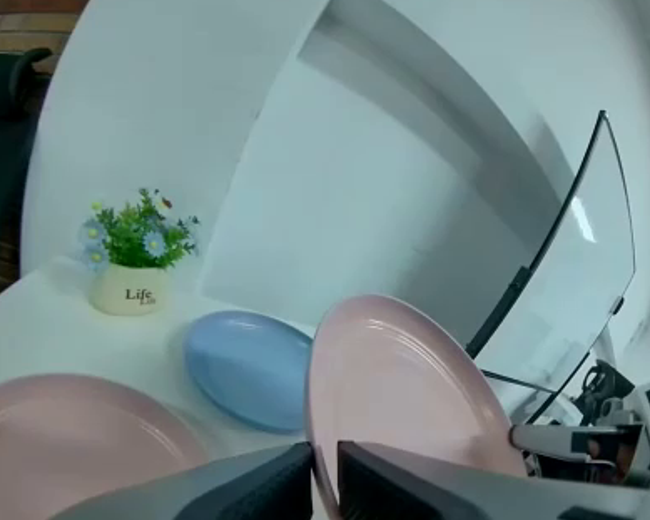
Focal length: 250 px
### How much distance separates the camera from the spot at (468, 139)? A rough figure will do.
Around 75 cm.

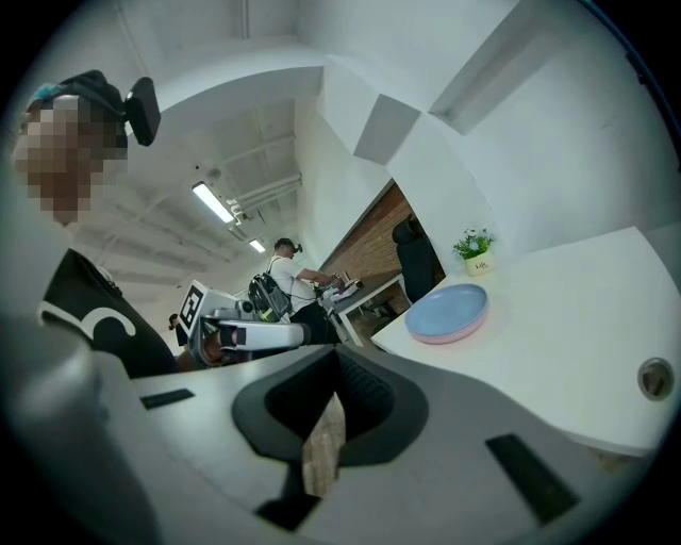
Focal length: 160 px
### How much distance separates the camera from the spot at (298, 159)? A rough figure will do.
Around 218 cm.

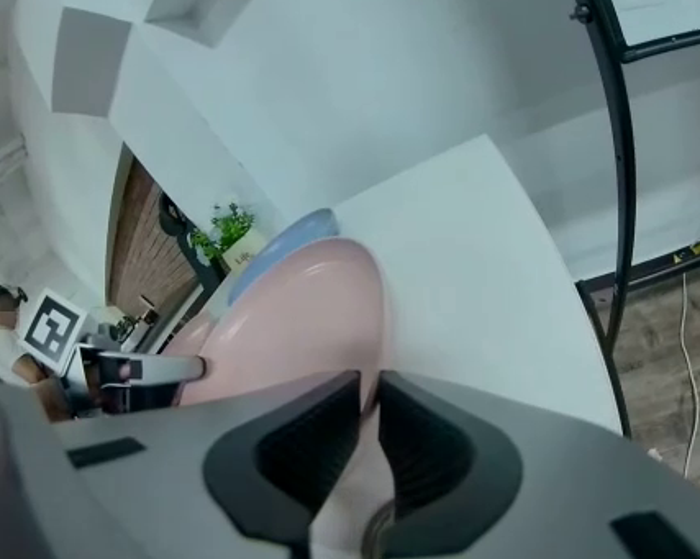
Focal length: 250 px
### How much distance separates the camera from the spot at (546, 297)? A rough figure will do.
Around 13 cm.

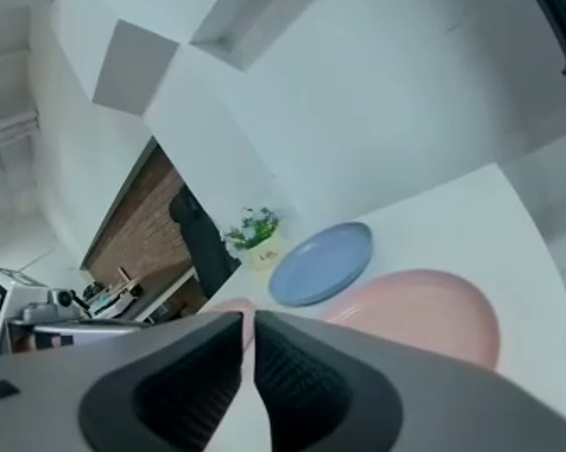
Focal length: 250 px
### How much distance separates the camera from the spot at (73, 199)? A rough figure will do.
Around 213 cm.

